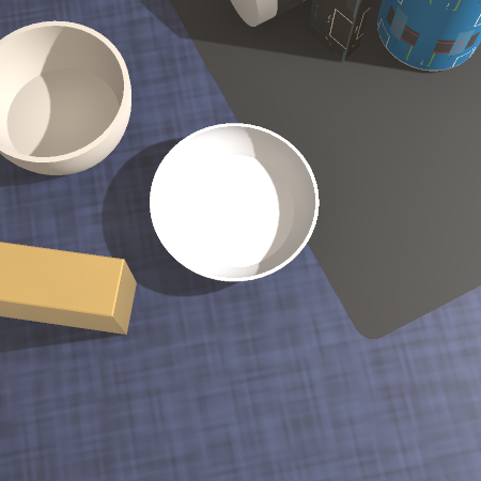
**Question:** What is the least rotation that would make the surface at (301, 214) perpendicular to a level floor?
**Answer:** 42 degrees

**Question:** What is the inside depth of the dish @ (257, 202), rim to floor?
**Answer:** 1.9 centimeters

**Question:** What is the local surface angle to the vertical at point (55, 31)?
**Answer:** 3 degrees

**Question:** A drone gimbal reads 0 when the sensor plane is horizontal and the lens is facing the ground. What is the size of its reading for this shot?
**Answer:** 18 degrees

